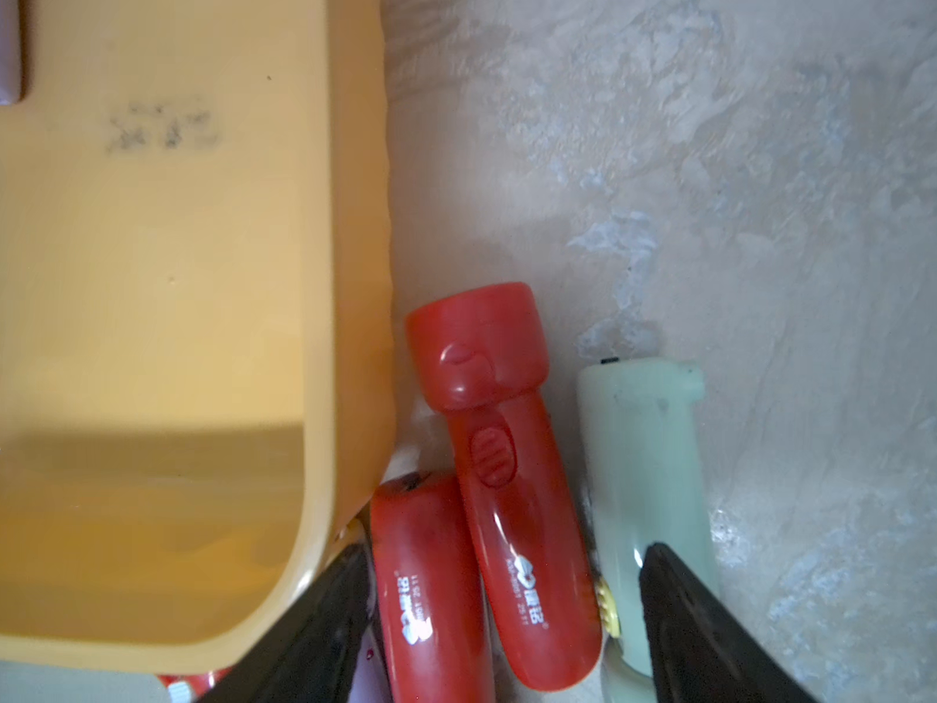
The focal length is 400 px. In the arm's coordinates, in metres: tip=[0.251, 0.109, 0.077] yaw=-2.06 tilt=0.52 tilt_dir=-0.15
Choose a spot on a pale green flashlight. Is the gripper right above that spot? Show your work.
Pale green flashlight: pixel (645, 456)
Where the gripper would land: (525, 525)
Error right in the picture ≈ 0.036 m
Error up in the picture ≈ 0.022 m
Picture right, in the arm's axes = (cos(yaw), sin(yaw)) = (cos(-2.06), sin(-2.06)) = (-0.470, -0.883)
Picture up, in the arm's axes = (-sin(yaw), cos(yaw)) = (0.883, -0.470)
Move = error right * picture right + error up * picture up = 0.036 * (-0.470, -0.883) + 0.022 * (0.883, -0.470) = (0.003, -0.042) m
Target = tip + move = (0.251, 0.109) + (0.003, -0.042) = (0.254, 0.067) m
Distance to move = sqrt(0.003^2 + (-0.042)^2) = 0.042 m
Lined up (within 0.02 m)? 0.042 >= 0.02, so no
